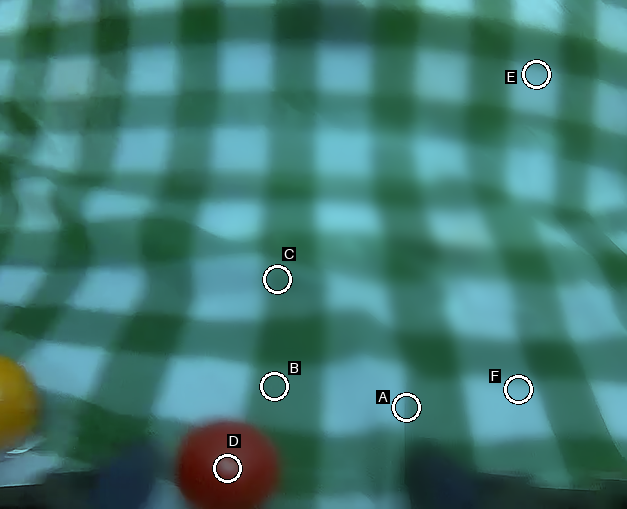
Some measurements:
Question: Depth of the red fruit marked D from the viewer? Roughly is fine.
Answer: around 5 inches

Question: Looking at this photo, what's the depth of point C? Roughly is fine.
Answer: around 9 inches

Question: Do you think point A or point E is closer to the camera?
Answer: point A

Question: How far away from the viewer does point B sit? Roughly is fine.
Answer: around 7 inches

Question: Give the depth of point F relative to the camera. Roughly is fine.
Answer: around 7 inches

